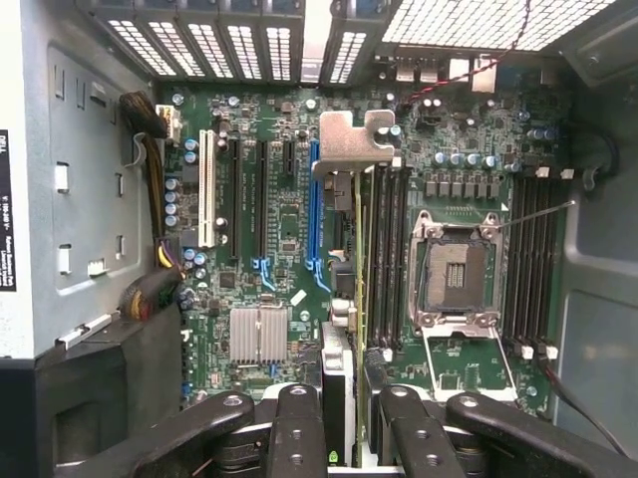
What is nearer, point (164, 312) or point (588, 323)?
point (164, 312)

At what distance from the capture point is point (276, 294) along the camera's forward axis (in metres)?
0.31

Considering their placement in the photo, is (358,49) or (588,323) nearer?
(358,49)

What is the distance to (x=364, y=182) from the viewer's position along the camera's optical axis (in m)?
0.30

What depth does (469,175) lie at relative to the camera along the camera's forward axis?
1.024 feet

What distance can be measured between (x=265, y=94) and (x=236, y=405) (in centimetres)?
25.3

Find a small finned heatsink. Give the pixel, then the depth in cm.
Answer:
(257, 334), 30.6 cm

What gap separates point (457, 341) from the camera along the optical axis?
12.76 inches

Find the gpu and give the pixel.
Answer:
(338, 367)

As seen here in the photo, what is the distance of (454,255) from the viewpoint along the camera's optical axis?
315mm

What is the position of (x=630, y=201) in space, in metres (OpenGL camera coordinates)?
(0.215, 0.029, -0.266)

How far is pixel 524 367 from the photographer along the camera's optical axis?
1.082ft

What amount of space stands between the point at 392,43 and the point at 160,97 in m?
0.17

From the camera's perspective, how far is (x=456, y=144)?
12.20 inches

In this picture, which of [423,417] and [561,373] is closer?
[423,417]

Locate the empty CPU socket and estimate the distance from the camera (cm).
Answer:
[457, 275], 31.7 cm

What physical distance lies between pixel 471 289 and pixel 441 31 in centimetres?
19.2

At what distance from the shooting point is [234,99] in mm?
295

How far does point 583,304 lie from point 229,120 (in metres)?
0.31

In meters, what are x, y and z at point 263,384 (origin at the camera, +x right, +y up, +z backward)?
(-0.044, -0.114, -0.316)
